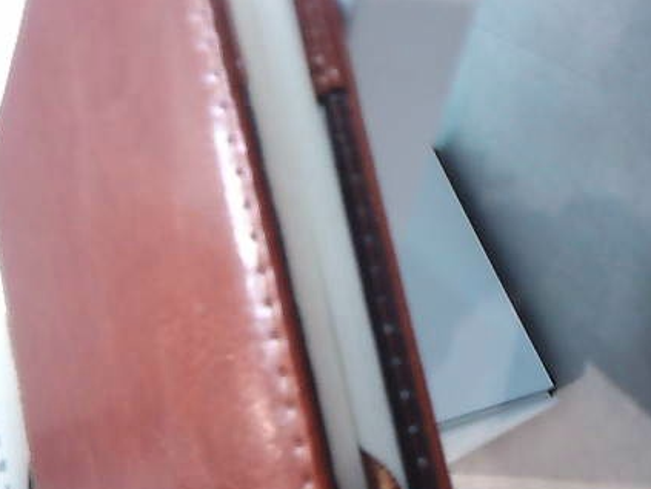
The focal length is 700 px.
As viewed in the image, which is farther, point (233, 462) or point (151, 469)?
point (151, 469)

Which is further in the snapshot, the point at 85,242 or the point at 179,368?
the point at 85,242

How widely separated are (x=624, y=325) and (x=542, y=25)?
1.131 ft

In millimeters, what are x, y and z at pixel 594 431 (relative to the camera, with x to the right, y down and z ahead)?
(302, 210, 772)

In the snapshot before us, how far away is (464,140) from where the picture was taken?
0.902 metres

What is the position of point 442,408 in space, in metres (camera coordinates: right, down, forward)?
(0.125, 0.174, 0.739)

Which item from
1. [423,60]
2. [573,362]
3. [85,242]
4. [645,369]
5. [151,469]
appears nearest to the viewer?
[423,60]

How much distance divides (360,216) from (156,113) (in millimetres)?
38

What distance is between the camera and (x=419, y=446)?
8.7cm

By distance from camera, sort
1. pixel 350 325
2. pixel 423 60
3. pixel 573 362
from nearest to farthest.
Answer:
pixel 350 325 → pixel 423 60 → pixel 573 362

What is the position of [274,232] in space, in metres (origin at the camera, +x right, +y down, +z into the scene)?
(-0.006, -0.001, 0.087)

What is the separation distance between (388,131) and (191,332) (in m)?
0.046

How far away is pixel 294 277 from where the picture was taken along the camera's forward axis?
87 mm

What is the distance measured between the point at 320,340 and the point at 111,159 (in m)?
0.067

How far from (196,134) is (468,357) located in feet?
2.388

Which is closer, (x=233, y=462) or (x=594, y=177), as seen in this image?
(x=233, y=462)

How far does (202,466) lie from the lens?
110mm

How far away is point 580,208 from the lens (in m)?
0.757

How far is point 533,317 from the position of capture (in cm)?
83.1

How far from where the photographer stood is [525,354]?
80.8 centimetres

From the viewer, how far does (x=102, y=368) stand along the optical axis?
0.522 feet

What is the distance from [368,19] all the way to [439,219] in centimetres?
81.0

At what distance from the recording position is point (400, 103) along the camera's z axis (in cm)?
11.5
